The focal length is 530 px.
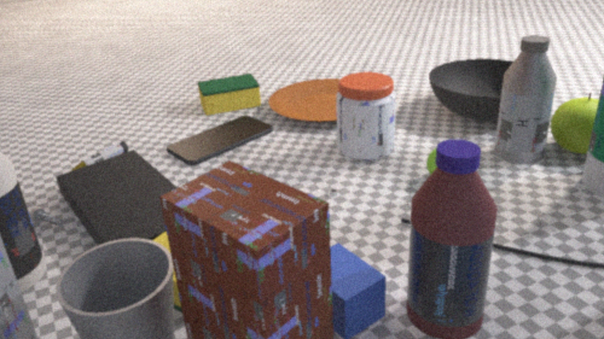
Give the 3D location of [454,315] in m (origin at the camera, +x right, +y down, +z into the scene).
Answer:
(0.117, 0.113, 0.431)

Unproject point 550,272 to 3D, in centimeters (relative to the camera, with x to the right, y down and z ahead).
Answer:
(22.5, 9.3, 51.2)

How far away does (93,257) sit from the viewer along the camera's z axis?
420mm

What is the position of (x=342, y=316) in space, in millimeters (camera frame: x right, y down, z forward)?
(31, 118, 437)

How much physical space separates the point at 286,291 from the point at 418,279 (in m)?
0.14

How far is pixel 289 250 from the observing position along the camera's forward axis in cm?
32.0

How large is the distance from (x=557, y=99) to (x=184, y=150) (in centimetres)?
57.7

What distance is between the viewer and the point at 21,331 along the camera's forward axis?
1.374 feet

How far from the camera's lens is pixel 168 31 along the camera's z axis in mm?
1391

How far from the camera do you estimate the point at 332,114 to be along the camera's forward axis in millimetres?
841

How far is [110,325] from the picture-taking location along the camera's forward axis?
14.24 inches

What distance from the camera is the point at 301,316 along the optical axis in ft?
1.16

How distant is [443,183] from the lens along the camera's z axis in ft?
1.29

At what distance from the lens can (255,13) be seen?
1.51 metres
